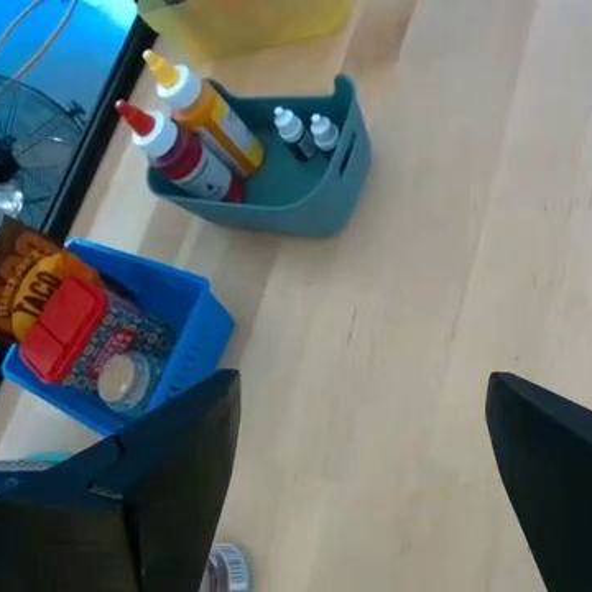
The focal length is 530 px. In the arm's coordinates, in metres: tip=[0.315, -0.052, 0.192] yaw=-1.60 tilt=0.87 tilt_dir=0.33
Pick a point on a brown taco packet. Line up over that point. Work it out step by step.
Brown taco packet: pixel (4, 288)
Spot straight below the gripper: (481, 492)
Gap right in the picture ~ -0.272 m
Gap up in the picture ~ 0.126 m
Picture right, in the arm's axes = (cos(yaw), sin(yaw)) = (cos(-1.60), sin(-1.60)) = (-0.029, -1.000)
Picture up, in the arm's axes = (-sin(yaw), cos(yaw)) = (1.000, -0.029)
Move = gap right * picture right + gap up * picture up = -0.272 * (-0.029, -1.000) + 0.126 * (1.000, -0.029) = (0.134, 0.268) m
Goal = tip + move = (0.315, -0.052) + (0.134, 0.268) = (0.449, 0.216) m
Length of the move = sqrt(0.134**2 + 0.268**2) = 0.300 m
Lined up before moving (within 0.02 m)? 0.300 >= 0.02, so no
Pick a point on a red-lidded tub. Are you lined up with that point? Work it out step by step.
Red-lidded tub: pixel (64, 329)
Spot straight below the gripper: (481, 492)
Gap right in the picture ~ -0.231 m
Gap up in the picture ~ 0.098 m
Picture right, in the arm's axes = (cos(yaw), sin(yaw)) = (cos(-1.60), sin(-1.60)) = (-0.029, -1.000)
Picture up, in the arm's axes = (-sin(yaw), cos(yaw)) = (1.000, -0.029)
Move = gap right * picture right + gap up * picture up = -0.231 * (-0.029, -1.000) + 0.098 * (1.000, -0.029) = (0.105, 0.228) m
Goal = tip + move = (0.315, -0.052) + (0.105, 0.228) = (0.420, 0.176) m
Length of the move = sqrt(0.105**2 + 0.228**2) = 0.251 m
Lined up (within 0.02 m)? 0.251 >= 0.02, so no
